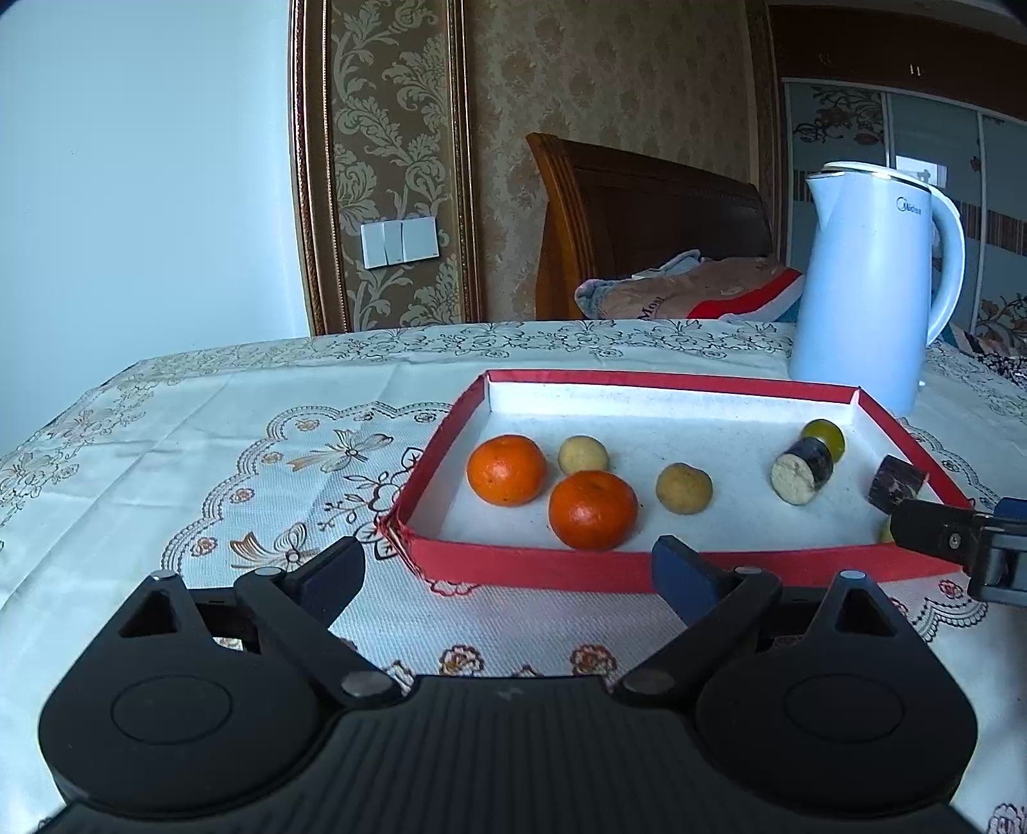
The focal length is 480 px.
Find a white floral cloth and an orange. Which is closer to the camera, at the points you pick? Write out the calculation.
White floral cloth: pixel (208, 464), depth ~ 32.4 cm
Orange: pixel (594, 510), depth ~ 22.4 cm
Comparison: 22.4 < 32.4
Closer: orange
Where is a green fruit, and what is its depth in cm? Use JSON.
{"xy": [821, 430], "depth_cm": 27.4}
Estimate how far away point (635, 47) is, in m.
1.301
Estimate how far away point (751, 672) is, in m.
0.057
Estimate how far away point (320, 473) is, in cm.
31.2
